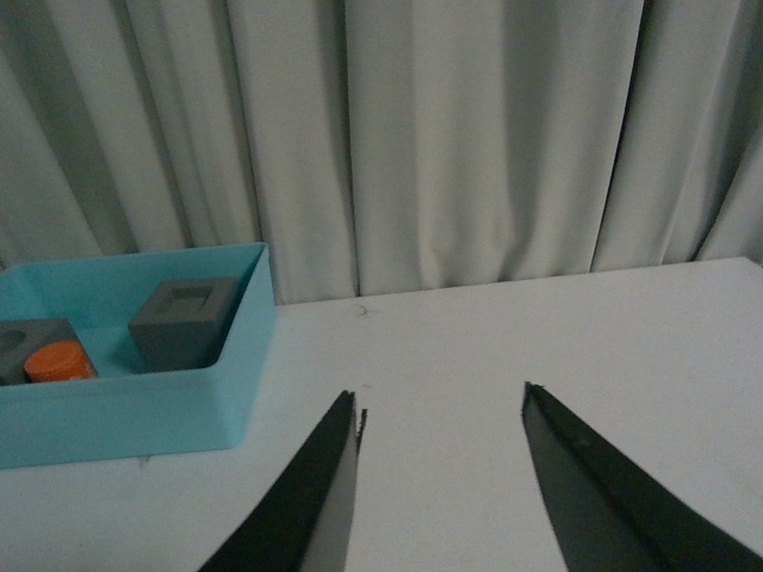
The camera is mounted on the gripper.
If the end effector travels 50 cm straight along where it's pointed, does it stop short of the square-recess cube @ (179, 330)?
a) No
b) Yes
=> a
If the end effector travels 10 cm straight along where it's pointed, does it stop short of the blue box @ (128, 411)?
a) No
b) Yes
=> b
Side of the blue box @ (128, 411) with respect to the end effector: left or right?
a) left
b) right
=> a
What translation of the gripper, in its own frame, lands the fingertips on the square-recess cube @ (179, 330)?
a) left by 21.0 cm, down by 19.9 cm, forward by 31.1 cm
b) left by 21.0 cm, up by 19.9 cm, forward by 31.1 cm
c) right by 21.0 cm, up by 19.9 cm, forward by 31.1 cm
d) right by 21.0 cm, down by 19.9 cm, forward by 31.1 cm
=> a
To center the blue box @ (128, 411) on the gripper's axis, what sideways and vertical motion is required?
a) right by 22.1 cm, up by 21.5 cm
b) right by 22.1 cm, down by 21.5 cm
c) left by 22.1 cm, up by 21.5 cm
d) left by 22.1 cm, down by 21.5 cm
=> d
